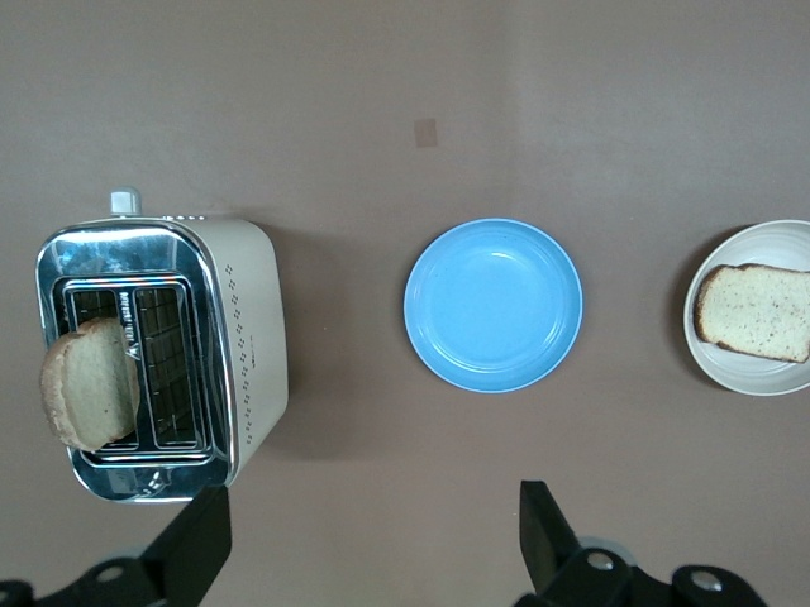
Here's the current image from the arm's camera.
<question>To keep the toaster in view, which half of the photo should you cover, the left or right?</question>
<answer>right</answer>
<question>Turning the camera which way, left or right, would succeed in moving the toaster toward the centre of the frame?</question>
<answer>left</answer>
